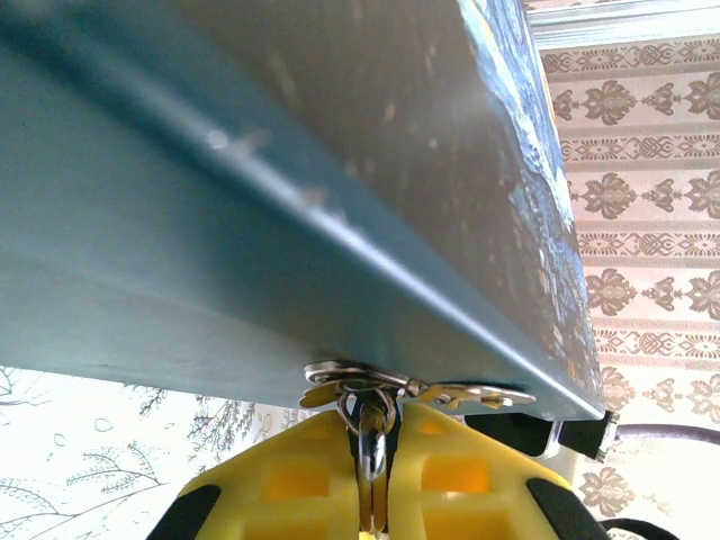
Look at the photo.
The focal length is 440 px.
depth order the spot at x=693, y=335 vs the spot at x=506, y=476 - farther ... The spot at x=693, y=335.
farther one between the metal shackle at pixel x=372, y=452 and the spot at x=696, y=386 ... The spot at x=696, y=386.
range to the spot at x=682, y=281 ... 61.1 cm.
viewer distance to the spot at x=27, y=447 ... 10.0 cm.
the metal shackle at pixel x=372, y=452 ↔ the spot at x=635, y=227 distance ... 68.9 cm.
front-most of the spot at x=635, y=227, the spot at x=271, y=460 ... The spot at x=271, y=460.
